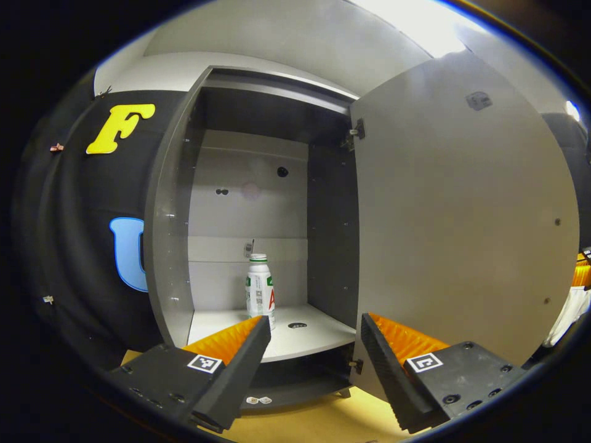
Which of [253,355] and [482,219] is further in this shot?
[482,219]

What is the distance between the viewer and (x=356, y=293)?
0.375 m

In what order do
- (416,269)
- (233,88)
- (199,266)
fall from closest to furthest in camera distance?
(416,269), (233,88), (199,266)

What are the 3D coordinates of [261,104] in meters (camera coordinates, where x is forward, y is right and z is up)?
(0.393, -0.090, 0.320)

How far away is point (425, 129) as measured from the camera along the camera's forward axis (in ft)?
0.740

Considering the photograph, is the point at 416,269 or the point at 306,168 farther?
the point at 306,168

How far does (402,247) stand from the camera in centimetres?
27.1

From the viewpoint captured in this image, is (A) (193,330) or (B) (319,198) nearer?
(A) (193,330)

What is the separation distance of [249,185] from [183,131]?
0.316 metres

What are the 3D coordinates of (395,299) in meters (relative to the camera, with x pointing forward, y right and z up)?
(0.268, 0.160, -0.145)

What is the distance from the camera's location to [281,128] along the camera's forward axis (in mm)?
548

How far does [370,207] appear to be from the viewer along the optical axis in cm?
34.7

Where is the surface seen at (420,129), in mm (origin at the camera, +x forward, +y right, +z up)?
(235, 193, 169)

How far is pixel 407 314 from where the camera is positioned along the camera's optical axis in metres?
0.237

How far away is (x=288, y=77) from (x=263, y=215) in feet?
1.458

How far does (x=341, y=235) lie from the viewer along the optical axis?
445 millimetres

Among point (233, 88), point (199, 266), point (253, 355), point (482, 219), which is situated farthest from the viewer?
point (199, 266)

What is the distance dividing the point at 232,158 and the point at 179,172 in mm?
271

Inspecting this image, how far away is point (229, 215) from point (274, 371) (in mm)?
546

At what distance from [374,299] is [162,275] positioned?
0.361 meters

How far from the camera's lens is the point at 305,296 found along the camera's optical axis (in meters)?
0.602

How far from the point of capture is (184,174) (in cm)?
39.0

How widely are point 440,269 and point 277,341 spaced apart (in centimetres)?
34.3
